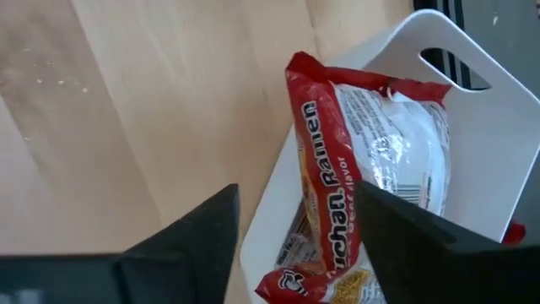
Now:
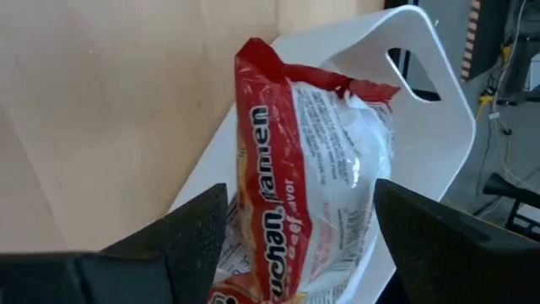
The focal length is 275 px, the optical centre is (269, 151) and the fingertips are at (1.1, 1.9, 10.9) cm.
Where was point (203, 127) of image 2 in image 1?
[271, 153]
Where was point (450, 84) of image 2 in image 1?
[498, 72]
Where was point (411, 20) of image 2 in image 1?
[431, 22]
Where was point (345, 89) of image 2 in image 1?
[387, 87]
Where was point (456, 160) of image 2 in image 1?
[531, 146]
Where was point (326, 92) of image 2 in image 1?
[368, 90]
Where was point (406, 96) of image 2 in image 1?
[455, 91]
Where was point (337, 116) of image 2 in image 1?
[379, 106]
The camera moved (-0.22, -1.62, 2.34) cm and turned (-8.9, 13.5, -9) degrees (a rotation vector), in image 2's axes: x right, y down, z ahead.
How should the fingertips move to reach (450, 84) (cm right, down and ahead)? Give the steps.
Match in image 1: (498, 72)
Lens distortion: small
Without the rotation = (498, 72) rotated by (8.9, -13.5, 9) degrees = (423, 68)
Parallax in x = 423 - 450 = -27 px
Pixels from centre = 423 - 269 = 154 px
Depth = (focal length × move right - pixels from centre × move ahead) / parallax = (275 × (-0.22) - 154 × 2.34) / (-27) = (-60.5 - 360.36) / (-27) = -420.86 / (-27) = 15.6 cm
Right of the camera = (x - centre x) × depth / focal length = (450 - 269) × 15.6 / 275 = 10.3 cm
Down from the camera = (y - centre y) × depth / focal length = (84 - 151) × 15.6 / 275 = -3.8 cm
From the fingertips = (right, down, depth) - fingertips = (10.3, -3.8, 15.6) - (1.1, 1.9, 10.9) = (9.2, -5.7, 4.7) cm
Would closing now pinch that exact spot? no
